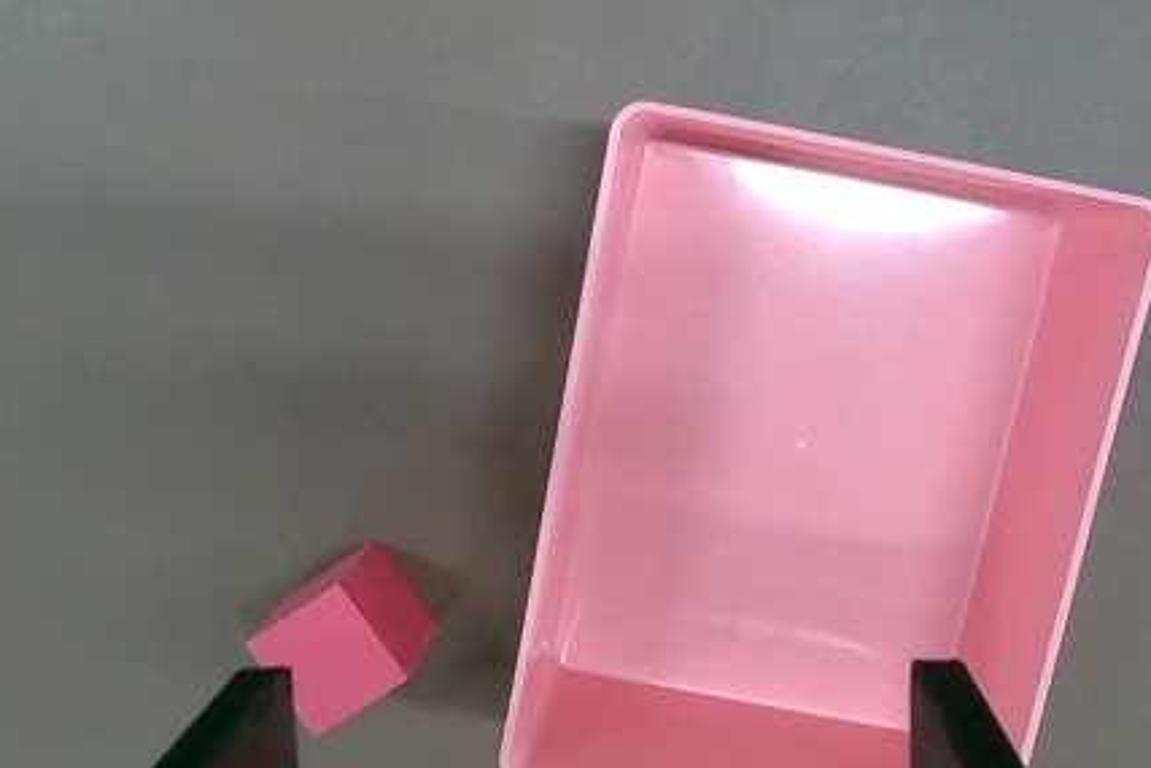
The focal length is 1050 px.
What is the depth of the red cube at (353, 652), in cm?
52.1
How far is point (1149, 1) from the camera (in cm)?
51.8
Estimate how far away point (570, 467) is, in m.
0.495
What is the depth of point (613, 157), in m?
0.437
